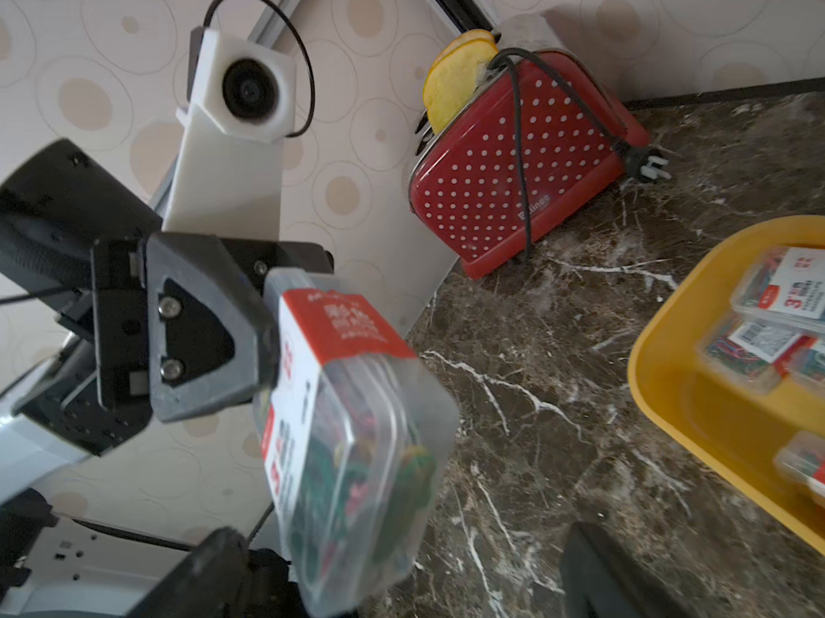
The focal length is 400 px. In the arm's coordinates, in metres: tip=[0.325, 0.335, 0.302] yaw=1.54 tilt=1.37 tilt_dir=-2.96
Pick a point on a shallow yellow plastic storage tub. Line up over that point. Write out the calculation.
Shallow yellow plastic storage tub: pixel (734, 428)
Spot straight below the gripper: (407, 546)
Gap right in the picture ≈ 0.056 m
Gap up in the picture ≈ 0.131 m
Picture right, in the arm's axes = (cos(yaw), sin(yaw)) = (cos(1.54), sin(1.54)) = (0.031, 1.000)
Picture up, in the arm's axes = (-sin(yaw), cos(yaw)) = (-1.000, 0.031)
Move = gap right × picture right + gap up × picture up = 0.056 × (0.031, 1.000) + 0.131 × (-1.000, 0.031) = (-0.129, 0.060) m
Goal = tip + move = (0.325, 0.335) + (-0.129, 0.060) = (0.196, 0.395) m
Distance to move = √((-0.129)² + 0.060²) = 0.142 m
Lined up already (within 0.02 m)? 0.142 ≥ 0.02, so no
